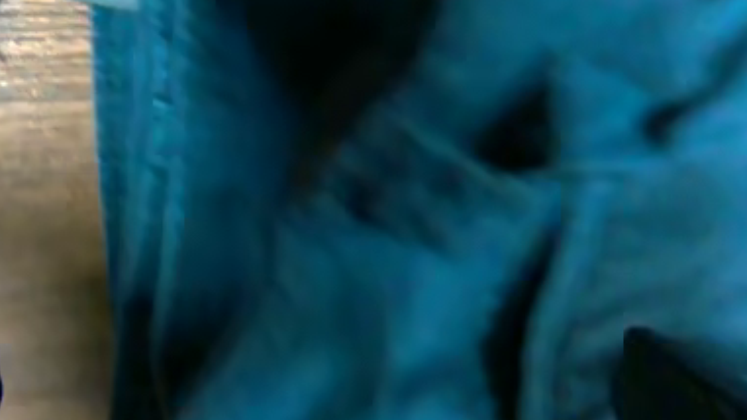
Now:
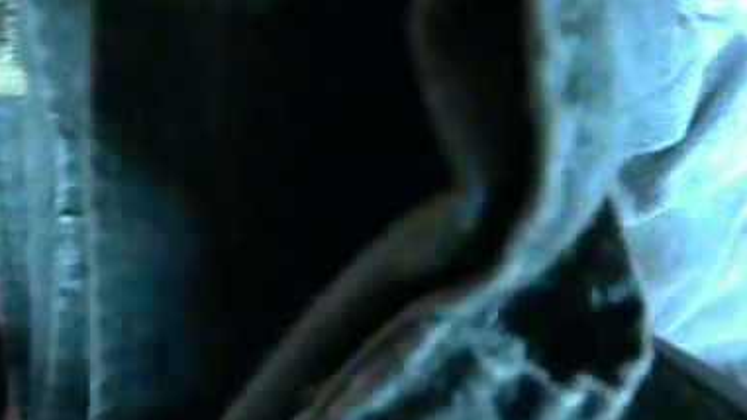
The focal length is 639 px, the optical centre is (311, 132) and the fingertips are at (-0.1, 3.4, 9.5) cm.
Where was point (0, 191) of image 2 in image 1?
[111, 90]
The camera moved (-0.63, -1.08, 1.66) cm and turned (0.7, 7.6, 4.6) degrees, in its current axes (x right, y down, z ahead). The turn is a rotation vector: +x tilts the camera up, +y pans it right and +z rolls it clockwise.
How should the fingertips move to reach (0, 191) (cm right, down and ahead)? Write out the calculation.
In image 1: (111, 90)
Lens distortion: small
Corrected for the turn = (111, 90) rotated by (-0.7, -7.6, -4.6) degrees = (11, 116)
Shift in y = 116 - 191 = -75 px
Pixels from centre = 116 - 132 = -16 px
Depth = (focal length × move down - pixels from centre × move ahead) / shift = (639 × (-1.08) - (-16) × 1.66) / (-75) = (-690.12 - (-26.56)) / (-75) = -663.56 / (-75) = 8.8 cm
Right of the camera = (x - centre x) × depth / focal length = (0 - 311) × 8.8 / 639 = -4.3 cm
Down from the camera = (y - centre y) × depth / focal length = (191 - 132) × 8.8 / 639 = 0.8 cm
Offset = (right, down, depth) - fingertips = (-4.3, 0.8, 8.8) - (-0.1, 3.4, 9.5) = (-4.2, -2.6, -0.7) cm
Between the fingers? no
